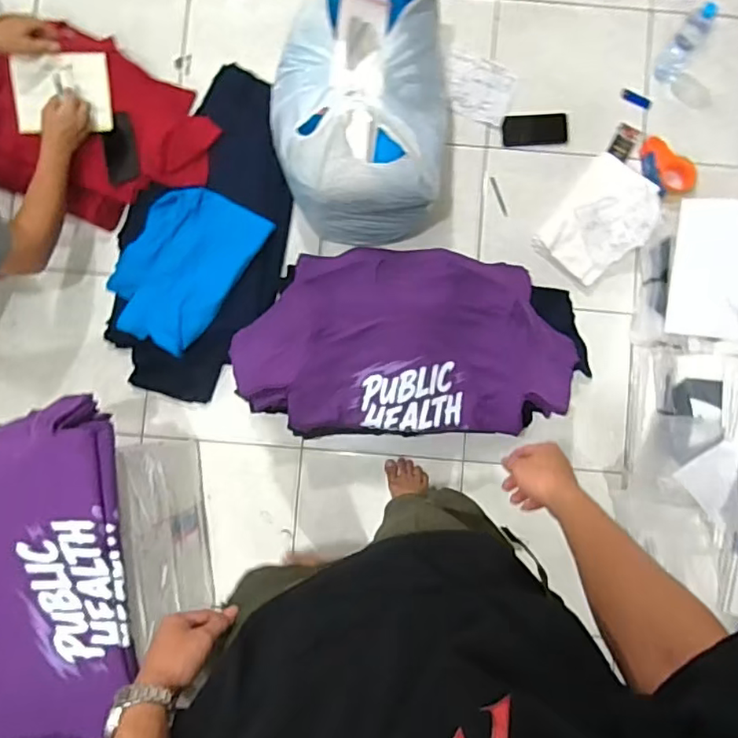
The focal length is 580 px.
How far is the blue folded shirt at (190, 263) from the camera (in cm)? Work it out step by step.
Edges: (223, 195), (134, 340)
Actual size across the line of sight: about 40.3 cm
Size in the image = sqrt((223 - 134)^2 + (340 - 195)^2) = 170 px
Depth = focal length * actual size / size in the image = 580 * 40.3 / 170 = 137.5 cm
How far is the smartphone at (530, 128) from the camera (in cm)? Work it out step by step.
Edges: (500, 132), (568, 128)
Actual size across the line of sight: about 17.2 cm
Size in the image = sqrt((568 - 500)^2 + (132 - 128)^2) = 68 px
Depth = focal length * actual size / size in the image = 580 * 17.2 / 68 = 146.7 cm
